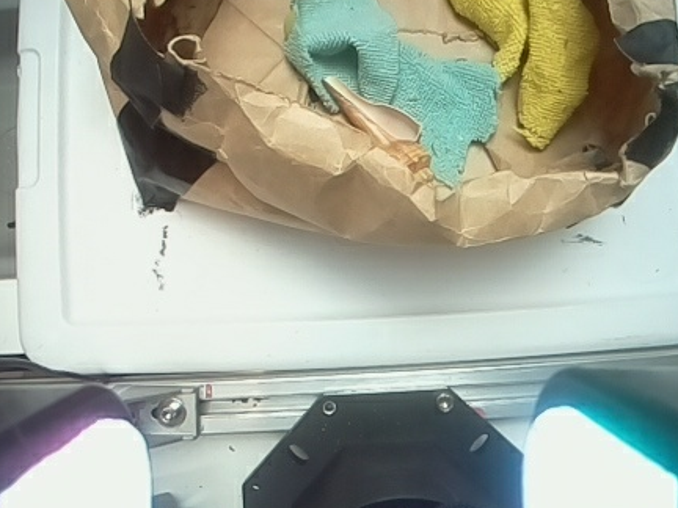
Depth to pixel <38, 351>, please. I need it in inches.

11.6 inches

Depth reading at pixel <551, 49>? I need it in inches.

10.2 inches

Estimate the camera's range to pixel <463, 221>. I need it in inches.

7.1 inches

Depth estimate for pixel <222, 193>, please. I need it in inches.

9.4 inches

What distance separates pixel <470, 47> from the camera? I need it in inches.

11.8 inches

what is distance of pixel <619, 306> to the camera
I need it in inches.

11.3 inches

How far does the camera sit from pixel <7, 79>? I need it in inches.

12.8 inches

